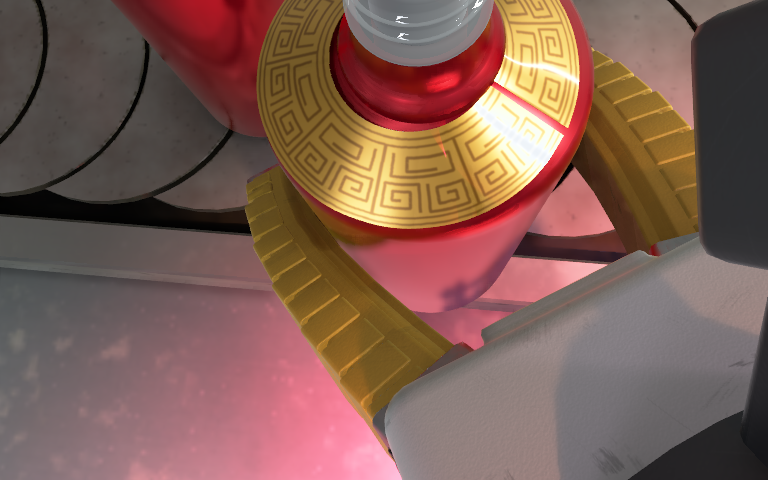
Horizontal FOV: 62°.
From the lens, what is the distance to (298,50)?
150 millimetres

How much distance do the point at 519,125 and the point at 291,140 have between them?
52mm

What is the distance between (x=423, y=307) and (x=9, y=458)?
0.310 meters

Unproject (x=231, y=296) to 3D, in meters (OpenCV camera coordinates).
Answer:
(-0.102, 0.038, 0.429)

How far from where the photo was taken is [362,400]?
0.132 metres

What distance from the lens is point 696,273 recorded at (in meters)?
0.112

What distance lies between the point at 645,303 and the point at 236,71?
0.794ft

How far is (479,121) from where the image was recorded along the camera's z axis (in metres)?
0.140

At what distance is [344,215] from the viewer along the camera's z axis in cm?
14.9

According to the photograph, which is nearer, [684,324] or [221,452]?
[684,324]

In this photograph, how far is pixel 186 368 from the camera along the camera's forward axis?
421mm

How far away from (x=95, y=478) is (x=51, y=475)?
30 millimetres

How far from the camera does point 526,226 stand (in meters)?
0.188

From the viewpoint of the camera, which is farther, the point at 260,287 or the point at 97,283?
the point at 97,283

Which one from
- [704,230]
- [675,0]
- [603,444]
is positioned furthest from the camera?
[675,0]

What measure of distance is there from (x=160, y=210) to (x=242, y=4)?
20.1 centimetres

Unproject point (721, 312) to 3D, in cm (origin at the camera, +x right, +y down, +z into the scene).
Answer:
(5.5, 1.2, 10.5)

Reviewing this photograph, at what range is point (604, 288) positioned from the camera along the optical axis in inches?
4.65

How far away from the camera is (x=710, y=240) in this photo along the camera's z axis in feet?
0.203

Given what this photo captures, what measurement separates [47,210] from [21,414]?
13.7 cm

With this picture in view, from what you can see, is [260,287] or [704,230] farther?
[260,287]

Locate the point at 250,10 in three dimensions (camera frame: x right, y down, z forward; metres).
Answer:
(-0.056, -0.096, 0.269)

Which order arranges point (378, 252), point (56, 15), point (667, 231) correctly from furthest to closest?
point (56, 15), point (378, 252), point (667, 231)
